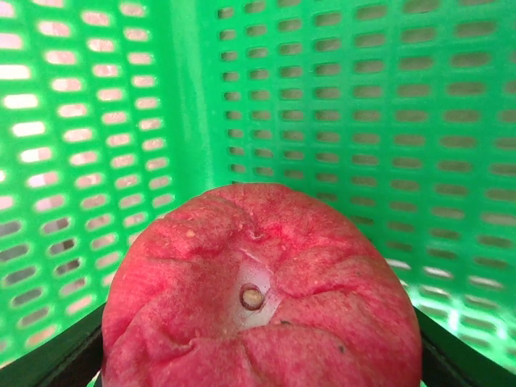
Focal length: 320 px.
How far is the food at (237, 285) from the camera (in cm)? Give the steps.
Actual size ~ 7.2 cm
Edge pixels: (112, 285), (401, 285)
Size in pixels = 401 - 112 = 289 px
Depth = focal length * actual size / size in pixels = 320 * 7.2 / 289 = 8.0 cm
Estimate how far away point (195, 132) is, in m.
0.120
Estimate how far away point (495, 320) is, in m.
0.091
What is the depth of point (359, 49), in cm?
8.6
